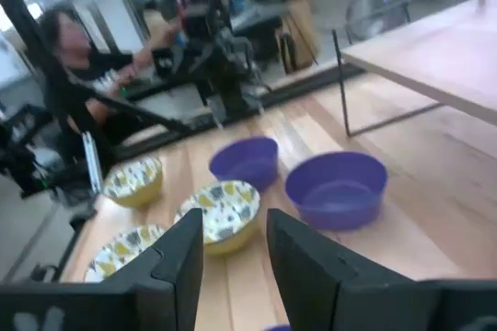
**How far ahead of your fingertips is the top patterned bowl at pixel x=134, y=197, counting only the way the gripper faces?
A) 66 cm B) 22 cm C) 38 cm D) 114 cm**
C

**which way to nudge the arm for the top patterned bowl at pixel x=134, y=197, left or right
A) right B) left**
B

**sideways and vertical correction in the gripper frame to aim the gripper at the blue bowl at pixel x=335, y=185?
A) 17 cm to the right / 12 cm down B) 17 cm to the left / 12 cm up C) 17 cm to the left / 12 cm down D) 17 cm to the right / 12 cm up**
A

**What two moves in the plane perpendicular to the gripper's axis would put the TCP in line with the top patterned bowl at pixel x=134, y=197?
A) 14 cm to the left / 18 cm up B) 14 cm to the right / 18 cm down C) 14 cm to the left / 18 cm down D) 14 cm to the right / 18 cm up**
C

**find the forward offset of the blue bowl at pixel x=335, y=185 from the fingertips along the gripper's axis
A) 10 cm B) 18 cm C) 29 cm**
C

